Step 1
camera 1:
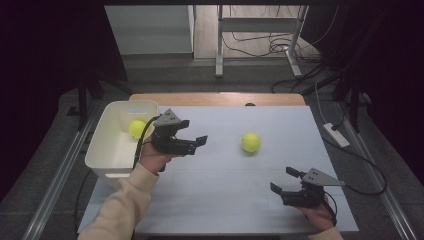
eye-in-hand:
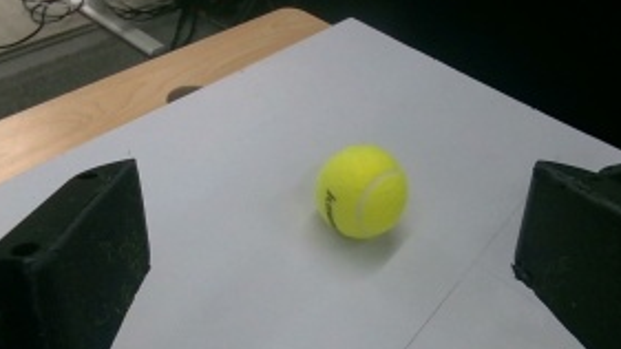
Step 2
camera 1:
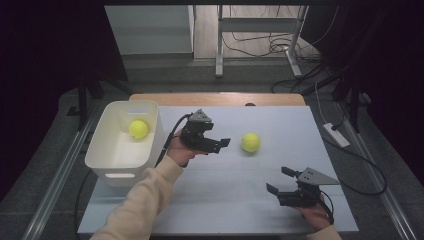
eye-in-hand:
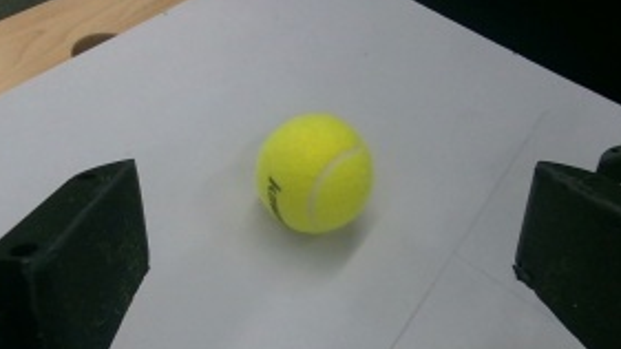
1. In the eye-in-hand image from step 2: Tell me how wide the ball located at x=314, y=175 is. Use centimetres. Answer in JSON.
{"result_cm": 6.2}
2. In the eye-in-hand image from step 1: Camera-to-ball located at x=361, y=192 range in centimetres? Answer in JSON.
{"result_cm": 32.0}
